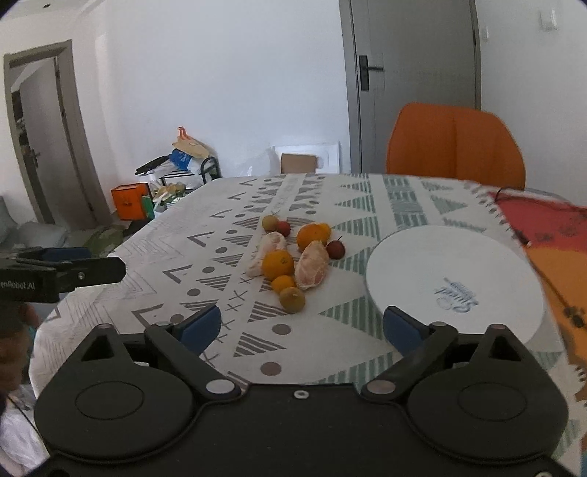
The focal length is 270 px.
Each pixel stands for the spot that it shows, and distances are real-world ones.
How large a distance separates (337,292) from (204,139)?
1.99 m

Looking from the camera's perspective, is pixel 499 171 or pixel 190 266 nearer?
pixel 190 266

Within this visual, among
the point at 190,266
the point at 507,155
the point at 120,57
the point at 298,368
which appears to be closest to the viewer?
the point at 298,368

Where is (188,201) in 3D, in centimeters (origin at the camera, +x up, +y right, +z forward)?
(9.5, -26.2, 59.6)

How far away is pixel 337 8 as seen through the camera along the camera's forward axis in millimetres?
1231

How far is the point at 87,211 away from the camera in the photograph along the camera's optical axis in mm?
2296

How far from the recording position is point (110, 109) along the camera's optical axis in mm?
1892

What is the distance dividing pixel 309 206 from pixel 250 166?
4.653 ft

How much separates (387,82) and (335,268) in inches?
62.44

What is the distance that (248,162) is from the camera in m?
1.77

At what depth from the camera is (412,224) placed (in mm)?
412

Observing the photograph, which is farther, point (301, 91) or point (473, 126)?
point (301, 91)

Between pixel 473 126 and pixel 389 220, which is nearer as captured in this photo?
pixel 389 220

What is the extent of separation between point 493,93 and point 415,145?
103.2 centimetres

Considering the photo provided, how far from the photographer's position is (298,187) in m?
0.58

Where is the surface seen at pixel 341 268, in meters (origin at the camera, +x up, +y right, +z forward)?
(-0.032, 0.050, 0.341)

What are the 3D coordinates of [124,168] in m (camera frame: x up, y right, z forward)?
(0.721, -1.736, 2.215)

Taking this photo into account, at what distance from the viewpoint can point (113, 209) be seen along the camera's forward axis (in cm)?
240.3

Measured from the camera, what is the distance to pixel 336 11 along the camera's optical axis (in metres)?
1.25

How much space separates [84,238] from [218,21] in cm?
237.3

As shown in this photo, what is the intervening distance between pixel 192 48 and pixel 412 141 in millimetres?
1778

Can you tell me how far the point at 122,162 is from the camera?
7.143 ft

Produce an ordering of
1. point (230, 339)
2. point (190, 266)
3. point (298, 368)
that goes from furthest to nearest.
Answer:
point (190, 266) → point (230, 339) → point (298, 368)
